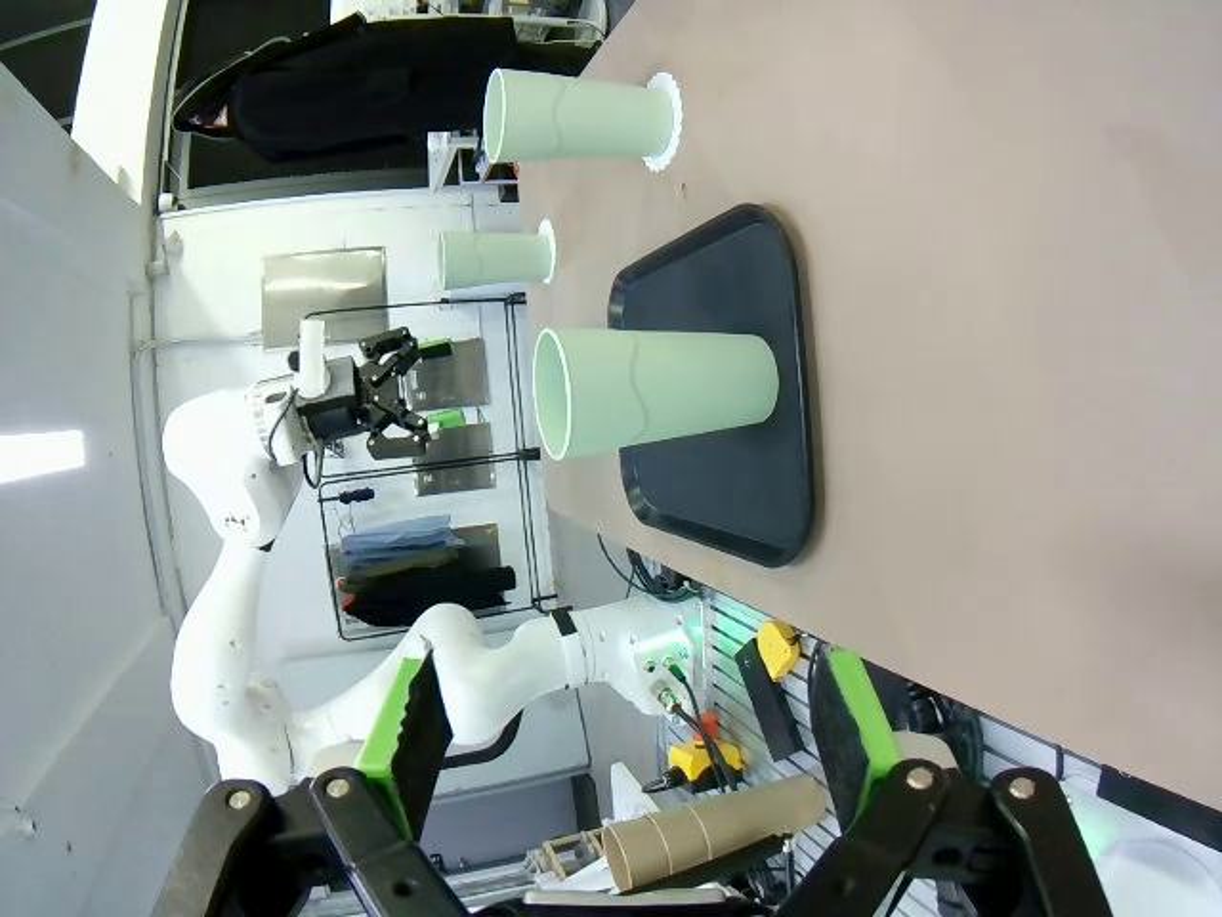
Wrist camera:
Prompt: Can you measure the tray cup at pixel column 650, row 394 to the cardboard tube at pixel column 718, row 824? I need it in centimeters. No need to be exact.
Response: 49 cm.

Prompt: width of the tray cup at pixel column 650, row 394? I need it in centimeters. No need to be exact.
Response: 7 cm.

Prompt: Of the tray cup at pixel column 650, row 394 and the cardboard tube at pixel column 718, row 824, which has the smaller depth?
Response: The tray cup.

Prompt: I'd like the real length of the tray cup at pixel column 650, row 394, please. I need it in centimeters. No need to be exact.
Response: 17 cm.

